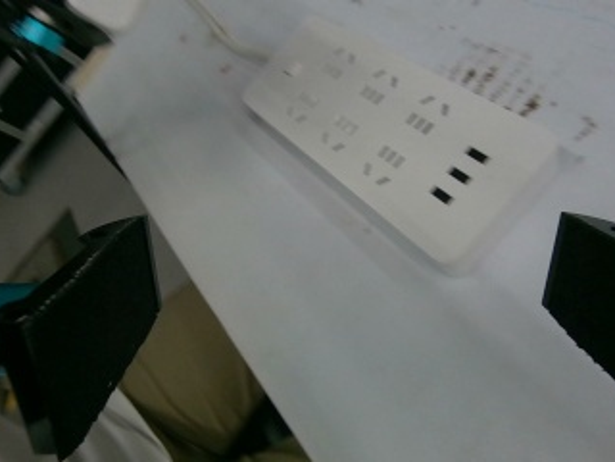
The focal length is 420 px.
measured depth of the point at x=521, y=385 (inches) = 8
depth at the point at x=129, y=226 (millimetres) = 87
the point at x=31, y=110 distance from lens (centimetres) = 199
